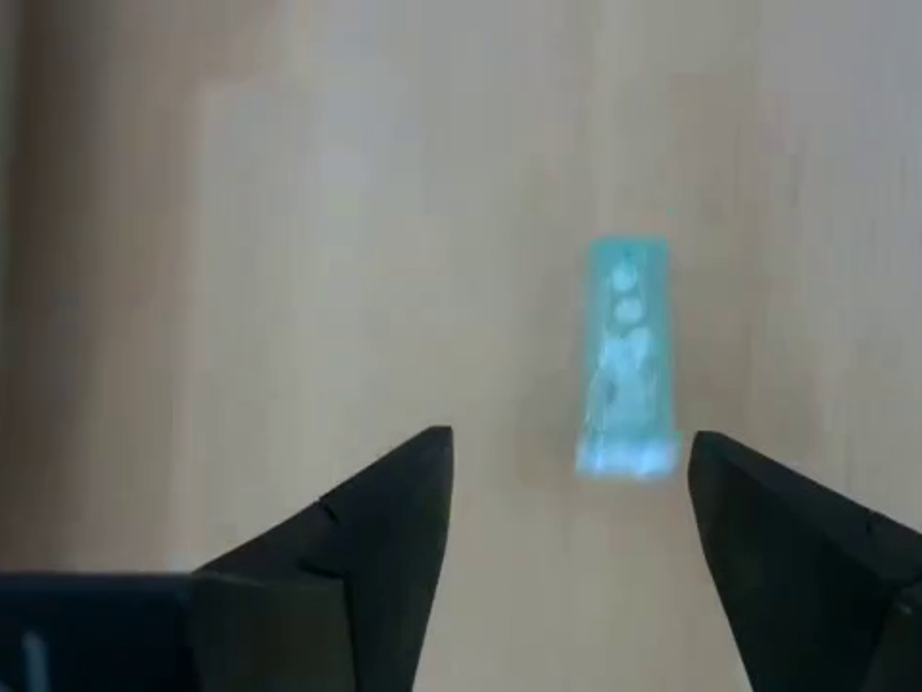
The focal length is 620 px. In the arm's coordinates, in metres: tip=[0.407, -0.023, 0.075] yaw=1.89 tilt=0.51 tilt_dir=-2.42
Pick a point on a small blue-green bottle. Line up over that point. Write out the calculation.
Small blue-green bottle: pixel (627, 360)
Where the gripper would land: (608, 445)
Error right in the image: about 0.006 m
Error up in the image: about 0.024 m
Image right, in the arm's axes = (cos(yaw), sin(yaw)) = (cos(1.89), sin(1.89)) = (-0.314, 0.949)
Image up, in the arm's axes = (-sin(yaw), cos(yaw)) = (-0.949, -0.314)
Move = error right * image right + error up * image up = 0.006 * (-0.314, 0.949) + 0.024 * (-0.949, -0.314) = (-0.025, -0.002) m
Target = tip + move = (0.407, -0.023) + (-0.025, -0.002) = (0.382, -0.025) m
Length of the move = sqrt((-0.025)^2 + (-0.002)^2) = 0.025 m
Lined up to begin with (within 0.02 m)? 0.025 >= 0.02, so no
